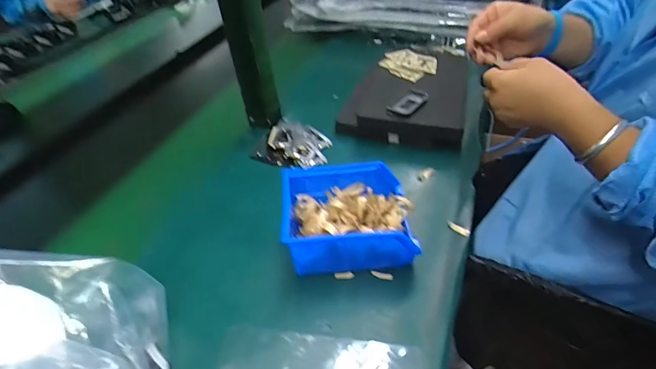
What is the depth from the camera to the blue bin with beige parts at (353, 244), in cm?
43.4
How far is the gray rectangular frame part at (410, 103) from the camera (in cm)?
59.0
